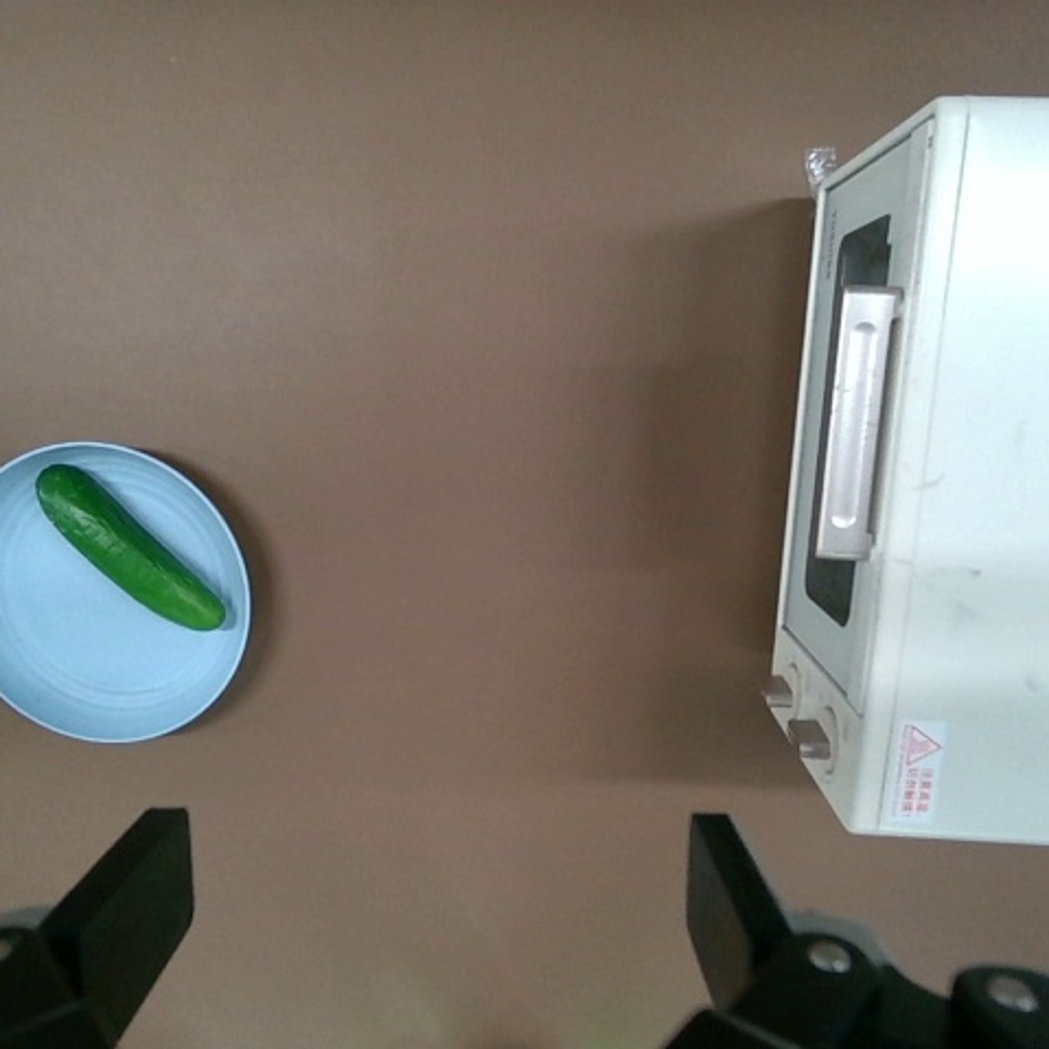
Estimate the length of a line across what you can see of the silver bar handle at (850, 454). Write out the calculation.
Physical span ≈ 13.2 cm
Edges: (838, 557), (872, 287)
Apparent span = √((872 - 838)² + (557 - 287)²) = 272 px
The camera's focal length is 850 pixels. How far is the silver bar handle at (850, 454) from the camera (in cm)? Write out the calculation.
Distance = focal length × physical span / apparent span = 850 × 13.2 / 272 = 41.2 cm
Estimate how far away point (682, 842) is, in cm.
65.5
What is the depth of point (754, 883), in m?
0.11
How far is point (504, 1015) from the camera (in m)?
0.69
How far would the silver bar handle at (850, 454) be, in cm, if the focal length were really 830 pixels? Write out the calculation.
Distance = focal length × physical span / apparent span = 830 × 13.2 / 272 = 40.3 cm
